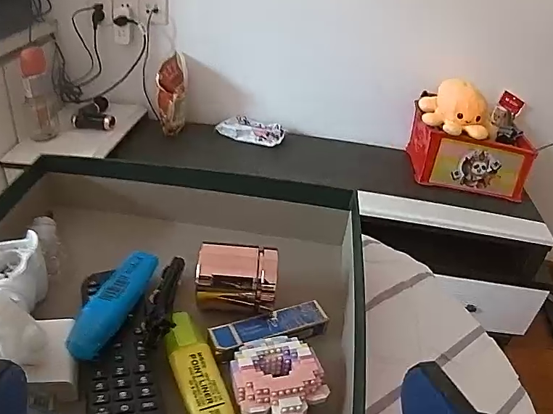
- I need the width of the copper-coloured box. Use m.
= 0.05
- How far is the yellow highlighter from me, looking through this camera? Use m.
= 0.25
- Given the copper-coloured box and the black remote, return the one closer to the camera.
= black remote
